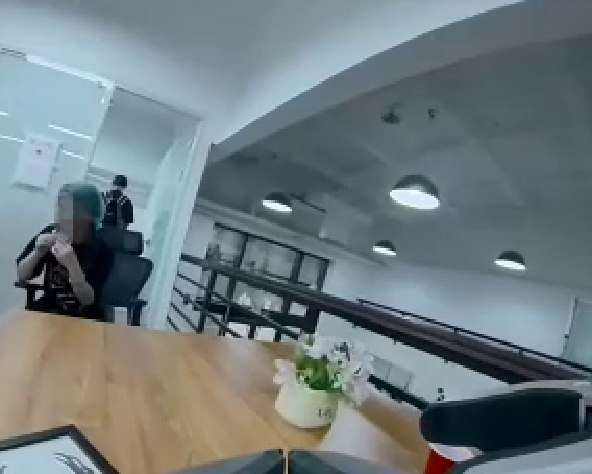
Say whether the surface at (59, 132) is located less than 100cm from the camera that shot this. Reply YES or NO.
NO
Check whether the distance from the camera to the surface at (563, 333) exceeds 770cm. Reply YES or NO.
NO
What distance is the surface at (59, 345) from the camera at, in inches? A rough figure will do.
~22in
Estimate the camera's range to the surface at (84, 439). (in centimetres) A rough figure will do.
~29cm
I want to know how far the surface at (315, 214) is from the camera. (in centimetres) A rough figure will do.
~625cm
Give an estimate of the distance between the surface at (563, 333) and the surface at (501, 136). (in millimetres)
~3433mm
